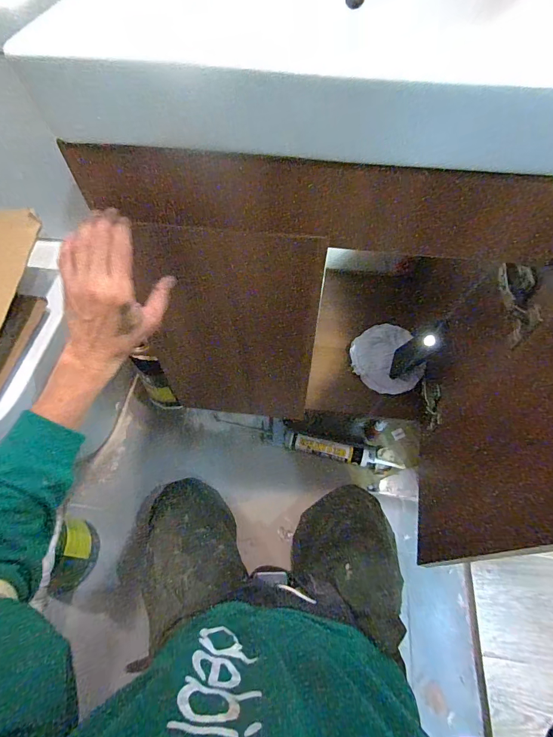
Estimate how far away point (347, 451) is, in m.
0.942
